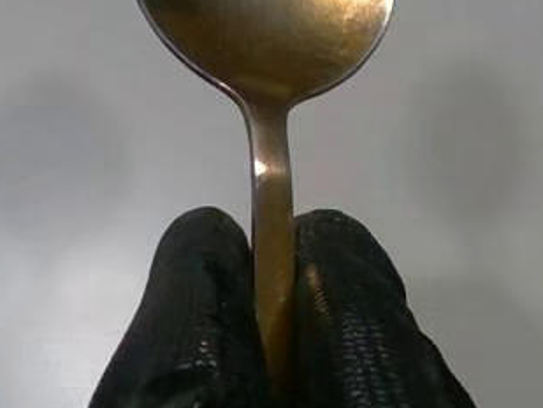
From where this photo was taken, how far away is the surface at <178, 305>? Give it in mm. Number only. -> 72
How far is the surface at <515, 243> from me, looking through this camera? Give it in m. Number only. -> 0.207
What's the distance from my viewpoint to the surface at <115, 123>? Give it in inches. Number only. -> 9.1
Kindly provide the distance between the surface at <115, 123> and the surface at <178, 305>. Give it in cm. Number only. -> 16.8
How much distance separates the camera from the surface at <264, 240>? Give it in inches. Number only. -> 3.8
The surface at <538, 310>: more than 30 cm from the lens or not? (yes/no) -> No
